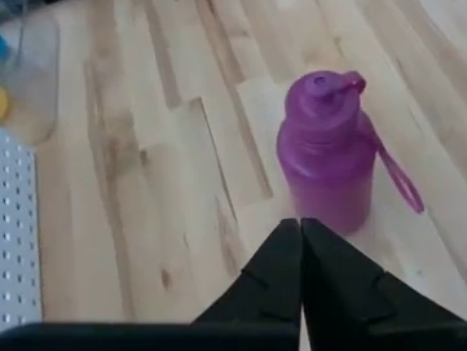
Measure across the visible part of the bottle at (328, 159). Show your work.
Physical span ≈ 6.8 cm
Edges: (287, 179), (378, 136)
Span in the image = √((378 − 287)² + (179 − 136)²) = 101 px
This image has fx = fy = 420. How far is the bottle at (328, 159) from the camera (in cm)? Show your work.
Depth = focal length × physical span ÷ span in the image = 420 × 6.8 ÷ 101 = 28.3 cm
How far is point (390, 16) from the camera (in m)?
0.510
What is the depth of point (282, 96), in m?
0.485
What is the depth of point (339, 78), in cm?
25.3
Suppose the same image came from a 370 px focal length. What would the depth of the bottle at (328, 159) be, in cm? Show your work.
Depth = focal length × physical span ÷ span in the image = 370 × 6.8 ÷ 101 = 24.9 cm
